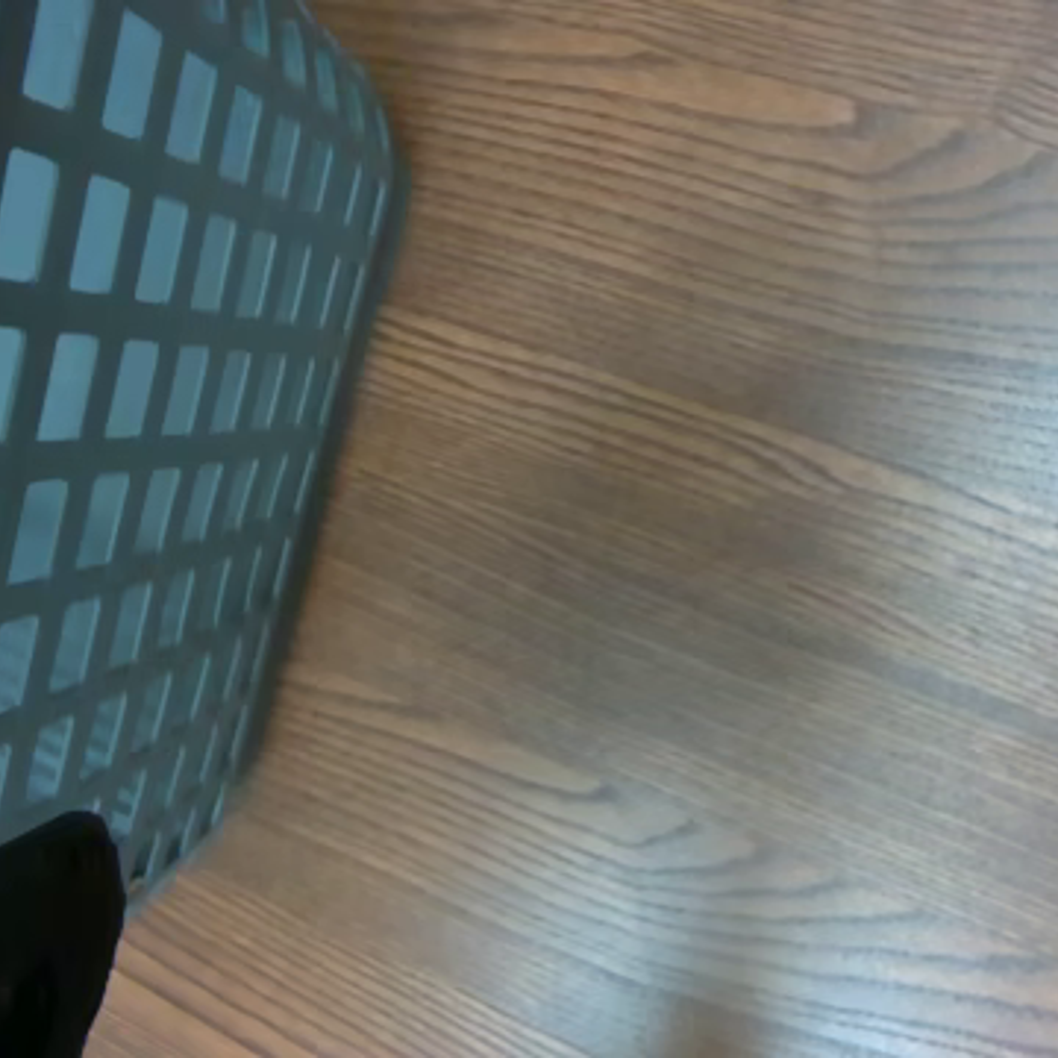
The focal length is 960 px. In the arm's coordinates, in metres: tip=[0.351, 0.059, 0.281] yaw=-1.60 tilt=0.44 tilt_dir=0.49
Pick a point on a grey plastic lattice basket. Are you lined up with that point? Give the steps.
Grey plastic lattice basket: at (54, 280)
Going straight down, the gripper lands at: (766, 561)
Offset right in the picture ≈ -0.143 m
Offset up in the picture ≈ 0.078 m
Picture right, in the arm's axes = (cos(yaw), sin(yaw)) = (cos(-1.60), sin(-1.60)) = (-0.029, -1.000)
Picture up, in the arm's axes = (-sin(yaw), cos(yaw)) = (1.000, -0.029)
Move = offset right · picture right + offset up · picture up = -0.143 · (-0.029, -1.000) + 0.078 · (1.000, -0.029) = (0.082, 0.141) m
Target = tip + move = (0.351, 0.059) + (0.082, 0.141) = (0.433, 0.200) m
Length of the move = √(0.082² + 0.141²) = 0.163 m
Lined up (within 0.02 m)? 0.163 ≥ 0.02, so no
